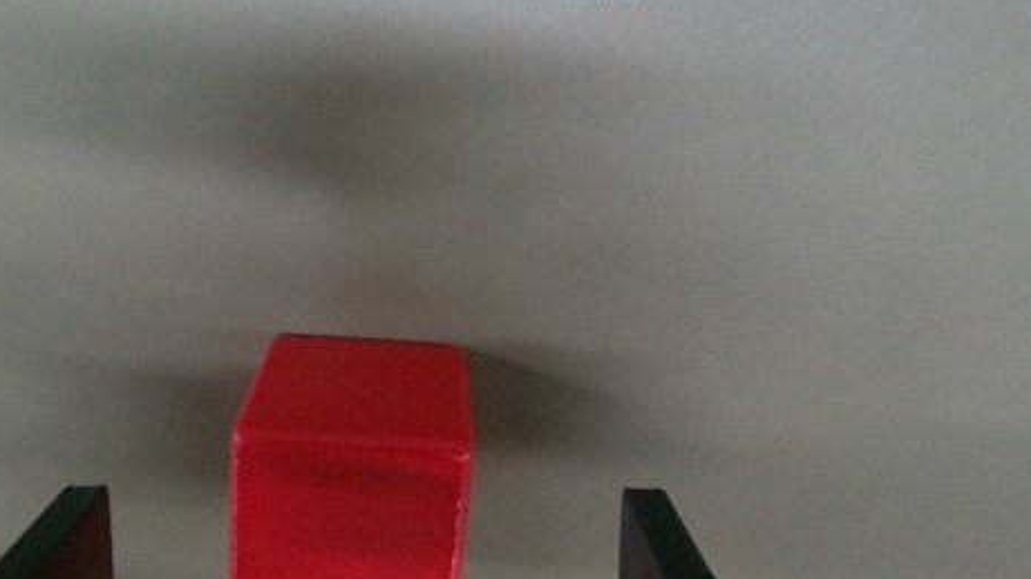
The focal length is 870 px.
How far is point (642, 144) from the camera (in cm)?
21.0
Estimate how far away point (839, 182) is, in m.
0.212
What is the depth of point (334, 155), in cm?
21.0
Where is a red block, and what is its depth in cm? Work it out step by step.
Location: (354, 441)
Endpoints: (233, 482), (468, 493)
Span in the image = sqrt((468 - 233)**2 + (493 - 482)**2) = 235 px
Physical span ~ 4.8 cm
Depth = focal length * physical span / span in the image = 870 * 4.8 / 235 = 17.8 cm
